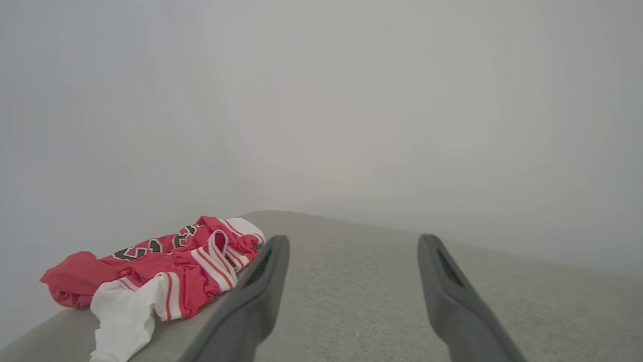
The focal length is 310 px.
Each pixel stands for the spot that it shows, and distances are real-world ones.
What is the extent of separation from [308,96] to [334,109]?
0.210 feet

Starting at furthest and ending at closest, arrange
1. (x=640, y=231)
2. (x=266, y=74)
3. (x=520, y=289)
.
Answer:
(x=266, y=74)
(x=640, y=231)
(x=520, y=289)

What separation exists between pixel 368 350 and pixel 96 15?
92.6 cm

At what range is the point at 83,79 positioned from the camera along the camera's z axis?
774mm

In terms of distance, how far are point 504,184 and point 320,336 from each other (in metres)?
0.331

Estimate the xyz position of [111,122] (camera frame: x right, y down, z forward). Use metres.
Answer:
(-0.526, -0.147, 0.826)

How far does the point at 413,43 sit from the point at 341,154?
0.236 metres

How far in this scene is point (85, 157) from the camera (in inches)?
31.50

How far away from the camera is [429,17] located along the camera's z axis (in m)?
0.417

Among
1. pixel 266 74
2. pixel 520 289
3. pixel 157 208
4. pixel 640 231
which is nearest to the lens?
pixel 520 289

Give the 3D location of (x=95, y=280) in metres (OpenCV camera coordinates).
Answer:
(-0.288, 0.127, 0.414)

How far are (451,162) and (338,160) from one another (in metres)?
0.218

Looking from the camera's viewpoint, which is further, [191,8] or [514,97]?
[191,8]

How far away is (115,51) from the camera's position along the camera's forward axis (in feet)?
2.674

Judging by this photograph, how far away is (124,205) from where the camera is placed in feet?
2.844

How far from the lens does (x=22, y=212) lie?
728 millimetres

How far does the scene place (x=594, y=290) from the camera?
26.5 centimetres

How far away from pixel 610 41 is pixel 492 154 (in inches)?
7.00

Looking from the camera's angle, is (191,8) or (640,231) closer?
(640,231)

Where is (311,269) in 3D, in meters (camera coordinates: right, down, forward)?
(-0.013, 0.111, 0.391)

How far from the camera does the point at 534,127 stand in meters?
0.384

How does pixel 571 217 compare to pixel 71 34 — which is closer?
pixel 571 217

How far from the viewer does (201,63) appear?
77.9cm
